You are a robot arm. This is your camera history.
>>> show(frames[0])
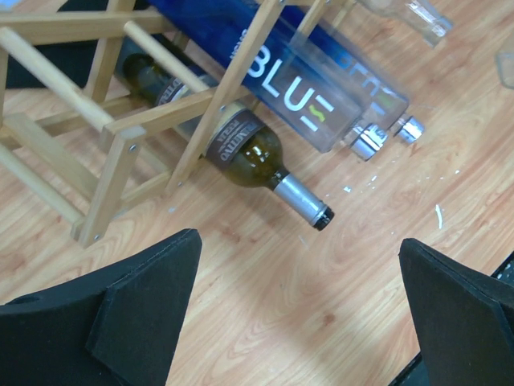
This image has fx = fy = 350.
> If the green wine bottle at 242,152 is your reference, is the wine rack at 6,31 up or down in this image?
up
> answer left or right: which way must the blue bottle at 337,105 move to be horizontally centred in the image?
left
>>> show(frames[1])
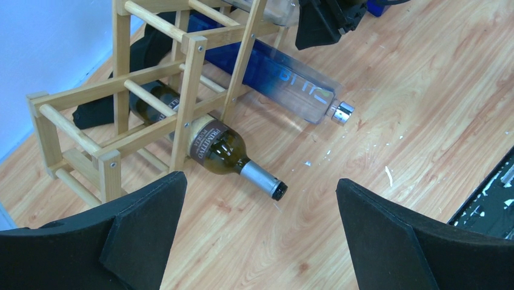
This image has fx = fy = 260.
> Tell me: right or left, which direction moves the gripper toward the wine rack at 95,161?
left
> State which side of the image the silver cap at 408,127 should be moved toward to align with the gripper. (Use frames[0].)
left
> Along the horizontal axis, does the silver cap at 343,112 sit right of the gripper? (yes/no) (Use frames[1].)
yes
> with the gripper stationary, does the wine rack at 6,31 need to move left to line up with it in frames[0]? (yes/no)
no
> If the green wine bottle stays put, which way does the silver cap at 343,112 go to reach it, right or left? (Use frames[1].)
left
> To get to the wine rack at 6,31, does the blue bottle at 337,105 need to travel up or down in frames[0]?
up
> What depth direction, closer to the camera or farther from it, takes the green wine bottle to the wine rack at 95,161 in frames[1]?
closer
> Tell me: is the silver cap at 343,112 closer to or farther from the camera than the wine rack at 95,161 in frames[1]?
farther
